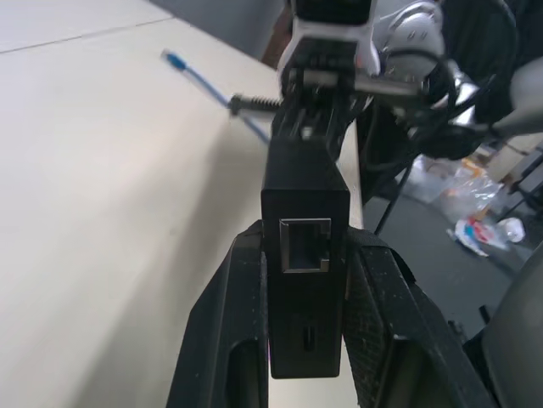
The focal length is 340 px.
[request] Distance between the empty port seen at (305,245) and the box seen at (305,205) please
[reply] 0.9 centimeters
[request] Is the surface at (272,246) nearer to the point the photo was taken from than the surface at (152,286)? Answer yes or no.
[reply] yes
[request] At what distance from the camera does the box seen at (305,205) appear?
[reply] 7.8 centimeters
[request] Estimate the camera's range to the empty port seen at (305,245).
[reply] 7.9 centimeters
[request] What's the camera's distance to the surface at (23,388)?
[reply] 13.4 centimeters
[request] the camera and the surface at (302,322) more than 10 centimeters apart? Answer yes or no.
[reply] no
[request] How far does the camera sit from the surface at (383,244)?
[reply] 8.1 centimeters
